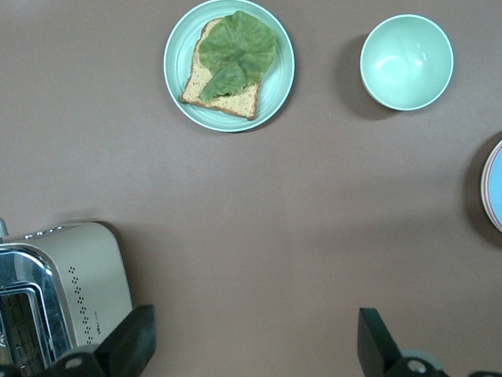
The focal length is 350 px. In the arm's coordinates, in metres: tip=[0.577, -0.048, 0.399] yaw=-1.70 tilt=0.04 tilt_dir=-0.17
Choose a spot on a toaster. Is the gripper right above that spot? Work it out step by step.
Toaster: at (60, 297)
Going straight down, the gripper lands at: (272, 222)
Gap right in the picture ≈ -0.243 m
Gap up in the picture ≈ -0.062 m
Picture right, in the arm's axes = (cos(yaw), sin(yaw)) = (cos(-1.70), sin(-1.70)) = (-0.129, -0.992)
Picture up, in the arm's axes = (-sin(yaw), cos(yaw)) = (0.992, -0.129)
Move = gap right × picture right + gap up × picture up = -0.243 × (-0.129, -0.992) + (-0.062) × (0.992, -0.129) = (-0.030, 0.249) m
Target = tip + move = (0.577, -0.048) + (-0.030, 0.249) = (0.547, 0.201) m
Distance to move = √((-0.030)² + 0.249²) = 0.251 m
Lined up (within 0.02 m)? 0.251 ≥ 0.02, so no
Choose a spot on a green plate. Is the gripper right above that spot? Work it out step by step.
Green plate: at (279, 78)
Going straight down, the gripper lands at: (272, 222)
Gap right in the picture ≈ 0.014 m
Gap up in the picture ≈ 0.226 m
Picture right, in the arm's axes = (cos(yaw), sin(yaw)) = (cos(-1.70), sin(-1.70)) = (-0.129, -0.992)
Picture up, in the arm's axes = (-sin(yaw), cos(yaw)) = (0.992, -0.129)
Move = gap right × picture right + gap up × picture up = 0.014 × (-0.129, -0.992) + 0.226 × (0.992, -0.129) = (0.222, -0.043) m
Target = tip + move = (0.577, -0.048) + (0.222, -0.043) = (0.799, -0.091) m
Distance to move = √(0.222² + (-0.043)²) = 0.226 m
Lined up (within 0.02 m)? 0.226 ≥ 0.02, so no
